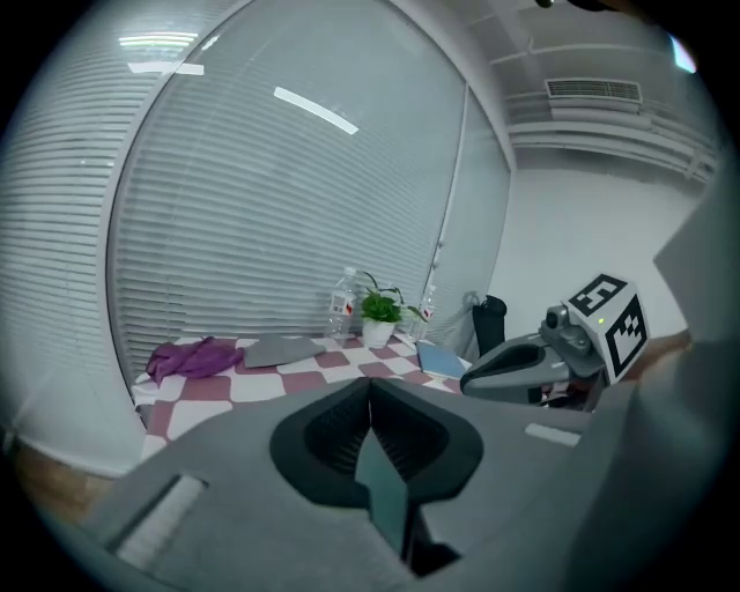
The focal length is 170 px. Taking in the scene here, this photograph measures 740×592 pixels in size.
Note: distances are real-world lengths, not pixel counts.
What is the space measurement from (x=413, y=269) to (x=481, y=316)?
3.233 ft

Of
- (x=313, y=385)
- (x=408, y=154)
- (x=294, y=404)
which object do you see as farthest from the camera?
(x=408, y=154)

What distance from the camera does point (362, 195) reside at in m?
0.49

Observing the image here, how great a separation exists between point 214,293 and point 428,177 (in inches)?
33.05

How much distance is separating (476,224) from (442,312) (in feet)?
2.13

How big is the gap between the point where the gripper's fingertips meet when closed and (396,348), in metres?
0.48

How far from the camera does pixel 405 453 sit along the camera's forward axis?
7.0 cm

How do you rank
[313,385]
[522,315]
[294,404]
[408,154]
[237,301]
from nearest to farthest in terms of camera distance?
1. [294,404]
2. [313,385]
3. [237,301]
4. [408,154]
5. [522,315]

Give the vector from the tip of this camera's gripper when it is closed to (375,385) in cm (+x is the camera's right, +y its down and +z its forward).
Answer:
(-0.5, 0.2, -1.4)

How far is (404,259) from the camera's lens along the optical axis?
2.228 ft

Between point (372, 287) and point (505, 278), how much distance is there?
1536mm

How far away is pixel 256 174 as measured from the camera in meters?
0.32

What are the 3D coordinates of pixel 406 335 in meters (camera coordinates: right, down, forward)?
(0.149, 0.174, 0.683)

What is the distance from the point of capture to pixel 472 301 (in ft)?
4.37

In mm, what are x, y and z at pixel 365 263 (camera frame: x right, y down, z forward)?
(-11, -99, 573)

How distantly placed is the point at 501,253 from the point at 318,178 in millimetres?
1778

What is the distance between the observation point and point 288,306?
1.489 feet

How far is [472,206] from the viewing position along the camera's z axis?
3.047ft

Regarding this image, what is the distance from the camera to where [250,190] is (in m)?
0.32

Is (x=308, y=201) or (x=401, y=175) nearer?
(x=308, y=201)

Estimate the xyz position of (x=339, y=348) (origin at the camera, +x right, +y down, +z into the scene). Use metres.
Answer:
(-0.085, 0.159, 0.480)

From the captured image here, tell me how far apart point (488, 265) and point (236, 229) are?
1.72 meters

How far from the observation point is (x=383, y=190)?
53.0 cm

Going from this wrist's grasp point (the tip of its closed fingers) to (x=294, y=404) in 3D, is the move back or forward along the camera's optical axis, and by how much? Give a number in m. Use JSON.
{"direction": "back", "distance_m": 0.041}

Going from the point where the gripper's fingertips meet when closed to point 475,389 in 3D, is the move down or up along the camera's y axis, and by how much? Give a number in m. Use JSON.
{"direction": "down", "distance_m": 0.039}

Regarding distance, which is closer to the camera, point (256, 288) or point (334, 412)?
point (334, 412)

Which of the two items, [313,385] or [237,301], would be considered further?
[237,301]
